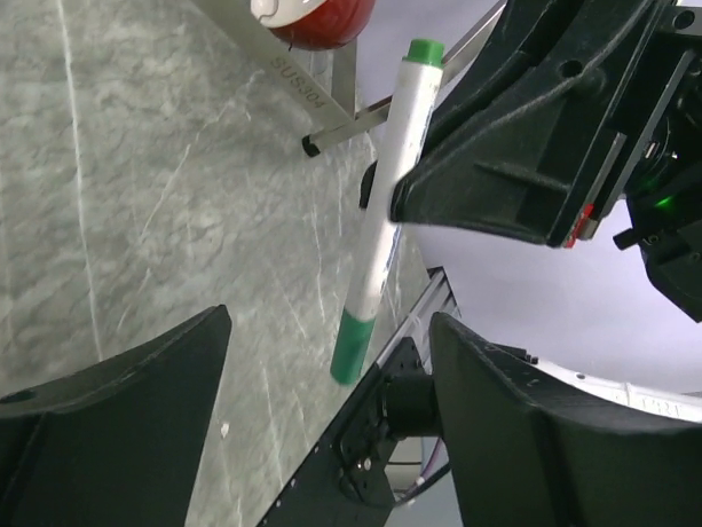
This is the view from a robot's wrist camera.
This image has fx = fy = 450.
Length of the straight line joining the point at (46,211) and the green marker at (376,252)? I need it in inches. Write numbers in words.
Eight inches.
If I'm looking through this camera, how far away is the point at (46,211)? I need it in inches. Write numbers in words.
Nine inches.
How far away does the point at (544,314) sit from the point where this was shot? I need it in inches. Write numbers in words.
Twenty-seven inches.
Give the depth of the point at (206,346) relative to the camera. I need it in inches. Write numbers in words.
Five inches.
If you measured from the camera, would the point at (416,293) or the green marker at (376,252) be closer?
The green marker at (376,252).
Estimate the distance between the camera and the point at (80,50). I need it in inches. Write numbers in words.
Eleven inches.
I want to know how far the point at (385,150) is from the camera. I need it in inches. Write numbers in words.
Five inches.
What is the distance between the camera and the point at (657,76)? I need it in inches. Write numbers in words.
Seven inches.
